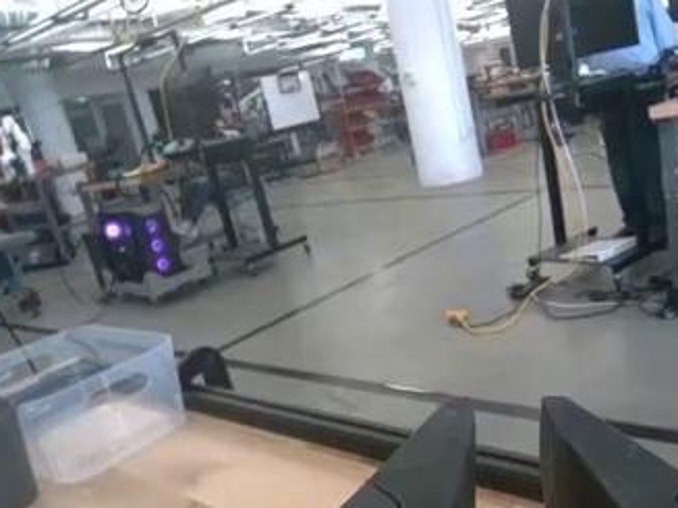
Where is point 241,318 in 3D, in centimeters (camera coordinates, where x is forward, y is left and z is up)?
(355.6, 48.5, -33.6)

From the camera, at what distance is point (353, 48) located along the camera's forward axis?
18.009 feet

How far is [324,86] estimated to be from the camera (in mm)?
5482

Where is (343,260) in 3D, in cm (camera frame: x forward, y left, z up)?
(424.2, -4.2, -4.3)

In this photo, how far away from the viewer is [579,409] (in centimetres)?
9.3

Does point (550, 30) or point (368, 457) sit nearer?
point (368, 457)

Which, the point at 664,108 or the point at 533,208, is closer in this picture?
the point at 664,108

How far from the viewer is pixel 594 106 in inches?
115.26

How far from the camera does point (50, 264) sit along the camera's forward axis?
5.16 meters

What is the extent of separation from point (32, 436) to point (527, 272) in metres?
2.98

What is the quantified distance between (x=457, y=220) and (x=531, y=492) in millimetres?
4162

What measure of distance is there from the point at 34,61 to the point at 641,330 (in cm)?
441.5

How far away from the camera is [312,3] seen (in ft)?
17.43

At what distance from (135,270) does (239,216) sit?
89.4cm

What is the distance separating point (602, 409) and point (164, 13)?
4.41m

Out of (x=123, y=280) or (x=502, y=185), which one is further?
(x=502, y=185)

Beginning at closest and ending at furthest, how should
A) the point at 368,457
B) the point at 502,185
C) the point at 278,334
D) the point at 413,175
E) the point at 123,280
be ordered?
the point at 368,457, the point at 278,334, the point at 123,280, the point at 502,185, the point at 413,175

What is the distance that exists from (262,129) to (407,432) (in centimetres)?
434.3

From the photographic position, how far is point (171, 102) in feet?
14.65

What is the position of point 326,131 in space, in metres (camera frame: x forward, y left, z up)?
(5.569, 0.074, 0.977)

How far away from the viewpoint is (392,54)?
511.7 cm

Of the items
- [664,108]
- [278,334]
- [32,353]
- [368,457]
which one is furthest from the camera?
[278,334]

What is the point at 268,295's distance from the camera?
3884mm
